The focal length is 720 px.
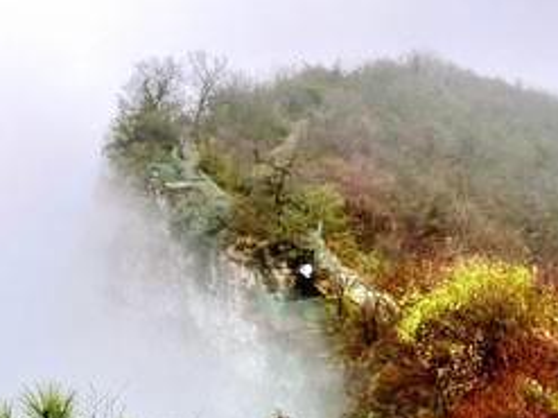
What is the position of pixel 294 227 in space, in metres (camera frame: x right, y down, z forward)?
(0.32, 0.40, 17.96)

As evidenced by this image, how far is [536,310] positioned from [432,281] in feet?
6.76

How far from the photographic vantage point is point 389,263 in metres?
16.9

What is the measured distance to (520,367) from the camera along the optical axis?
11547mm

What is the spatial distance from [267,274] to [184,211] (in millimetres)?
4174

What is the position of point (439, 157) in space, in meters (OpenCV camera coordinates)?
(5.93, -2.05, 28.32)

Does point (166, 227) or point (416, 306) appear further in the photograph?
point (166, 227)

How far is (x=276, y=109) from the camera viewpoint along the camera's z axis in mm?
29151

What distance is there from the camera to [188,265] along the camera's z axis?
67.6 feet

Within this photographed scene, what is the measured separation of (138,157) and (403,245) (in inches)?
394

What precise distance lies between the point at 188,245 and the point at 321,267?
5.08 m

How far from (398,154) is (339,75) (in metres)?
9.75

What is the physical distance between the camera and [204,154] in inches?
902

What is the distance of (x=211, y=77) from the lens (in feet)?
91.1

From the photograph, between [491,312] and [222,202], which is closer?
[491,312]

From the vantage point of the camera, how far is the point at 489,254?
17.6 metres

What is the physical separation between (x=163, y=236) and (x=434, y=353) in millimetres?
11140

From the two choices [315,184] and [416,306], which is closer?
[416,306]

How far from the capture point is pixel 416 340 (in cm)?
1317

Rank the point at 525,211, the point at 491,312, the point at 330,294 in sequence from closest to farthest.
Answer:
the point at 491,312
the point at 330,294
the point at 525,211

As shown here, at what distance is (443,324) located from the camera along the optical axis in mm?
12900

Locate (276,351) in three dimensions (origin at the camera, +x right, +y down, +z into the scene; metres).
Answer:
(-0.13, 3.10, 16.68)

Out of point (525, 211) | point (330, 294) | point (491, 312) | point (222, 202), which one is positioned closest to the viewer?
point (491, 312)
